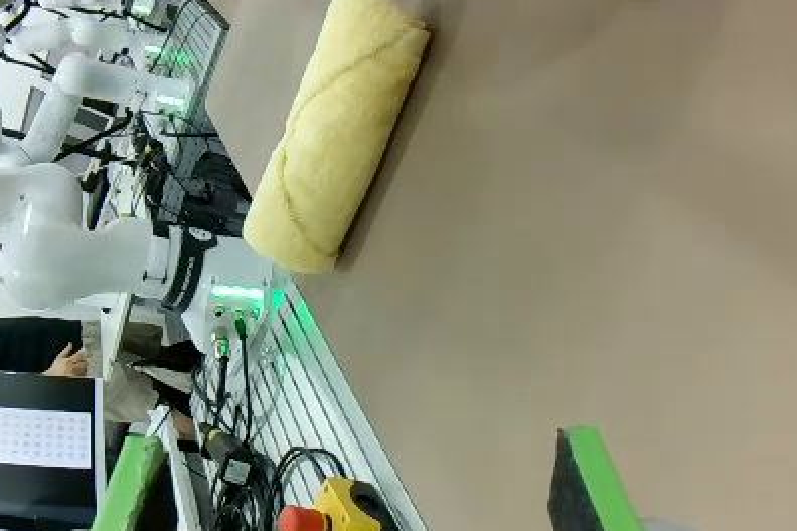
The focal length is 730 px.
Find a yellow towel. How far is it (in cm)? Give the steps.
Location: (331, 127)
Opposite edges: (292, 108), (387, 146)
Span in pixels = √((387 − 292)² + (146 − 108)²) = 102 px
Physical span ≈ 7.7 cm
Distance from the camera = focal length × physical span ÷ span in pixels = 730 × 7.7 ÷ 102 = 55.1 cm
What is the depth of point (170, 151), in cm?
217.2
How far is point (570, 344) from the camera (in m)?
0.341
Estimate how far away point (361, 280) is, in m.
0.547
